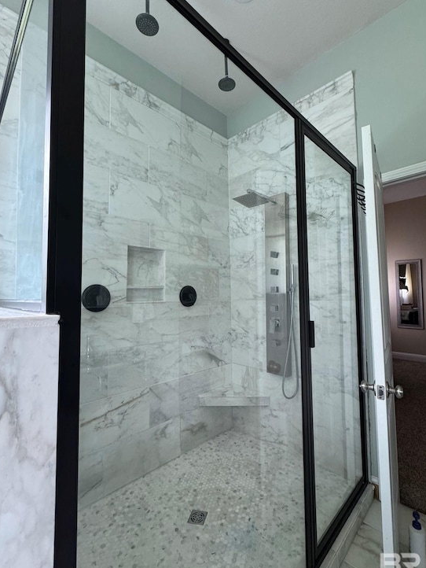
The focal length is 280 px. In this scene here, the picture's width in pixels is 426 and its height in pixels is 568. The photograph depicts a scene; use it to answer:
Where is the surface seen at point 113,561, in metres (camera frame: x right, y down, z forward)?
(-0.28, 0.78, 0.81)

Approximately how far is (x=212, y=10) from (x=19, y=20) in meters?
1.21

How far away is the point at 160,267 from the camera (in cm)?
92

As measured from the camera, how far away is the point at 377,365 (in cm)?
106

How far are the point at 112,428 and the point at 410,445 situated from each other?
8.05 ft

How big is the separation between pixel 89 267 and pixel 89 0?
22.1 inches

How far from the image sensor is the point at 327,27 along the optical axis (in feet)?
5.70

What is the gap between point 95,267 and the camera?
2.20 ft

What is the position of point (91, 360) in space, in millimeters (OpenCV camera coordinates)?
(-278, 176, 651)

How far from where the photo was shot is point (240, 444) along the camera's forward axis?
3.74ft

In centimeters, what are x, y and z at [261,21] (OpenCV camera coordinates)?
(31, -165, 170)

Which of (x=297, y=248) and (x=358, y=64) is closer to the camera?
(x=297, y=248)

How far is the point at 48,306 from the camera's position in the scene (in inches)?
19.0

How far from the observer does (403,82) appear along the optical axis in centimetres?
159

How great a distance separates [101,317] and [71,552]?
0.43m

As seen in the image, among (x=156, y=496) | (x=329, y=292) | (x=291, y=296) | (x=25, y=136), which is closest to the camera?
(x=25, y=136)

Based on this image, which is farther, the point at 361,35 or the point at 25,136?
the point at 361,35

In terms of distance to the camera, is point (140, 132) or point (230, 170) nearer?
point (140, 132)

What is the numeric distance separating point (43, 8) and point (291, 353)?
1373 millimetres

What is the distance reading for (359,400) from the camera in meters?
1.74

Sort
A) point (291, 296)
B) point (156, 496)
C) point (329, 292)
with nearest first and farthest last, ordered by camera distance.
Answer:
point (156, 496) → point (291, 296) → point (329, 292)

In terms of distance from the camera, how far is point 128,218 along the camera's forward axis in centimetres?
83

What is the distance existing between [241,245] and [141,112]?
1.92ft
